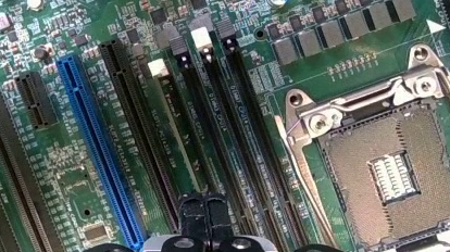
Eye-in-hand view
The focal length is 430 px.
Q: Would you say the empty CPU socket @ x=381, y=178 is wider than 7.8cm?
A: No
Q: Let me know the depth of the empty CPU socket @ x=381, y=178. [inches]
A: 7.3in
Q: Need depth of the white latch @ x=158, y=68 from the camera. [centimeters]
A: 17.0cm
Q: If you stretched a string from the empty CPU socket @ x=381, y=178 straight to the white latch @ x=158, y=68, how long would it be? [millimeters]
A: 109mm
